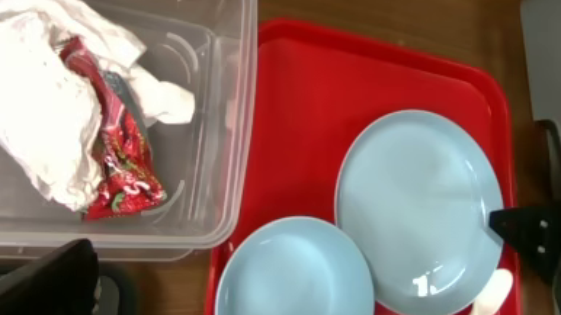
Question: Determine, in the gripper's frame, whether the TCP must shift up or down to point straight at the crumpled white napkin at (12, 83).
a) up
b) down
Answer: b

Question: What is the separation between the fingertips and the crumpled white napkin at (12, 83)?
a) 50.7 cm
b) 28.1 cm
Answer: b

